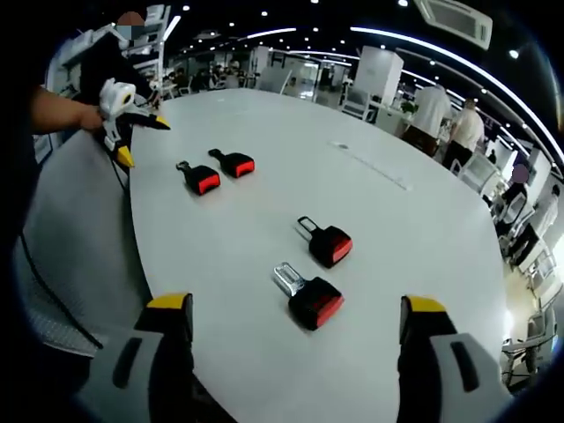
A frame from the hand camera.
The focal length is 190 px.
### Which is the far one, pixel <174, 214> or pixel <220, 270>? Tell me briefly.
Pixel <174, 214>.

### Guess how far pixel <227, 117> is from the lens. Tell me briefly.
26.6 inches, roughly.

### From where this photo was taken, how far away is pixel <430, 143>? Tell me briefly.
I'd say 86.5 inches.

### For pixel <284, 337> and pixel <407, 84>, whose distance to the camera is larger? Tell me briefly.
Pixel <407, 84> lies farther out.

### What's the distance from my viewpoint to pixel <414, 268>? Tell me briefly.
It's 9.8 inches away.

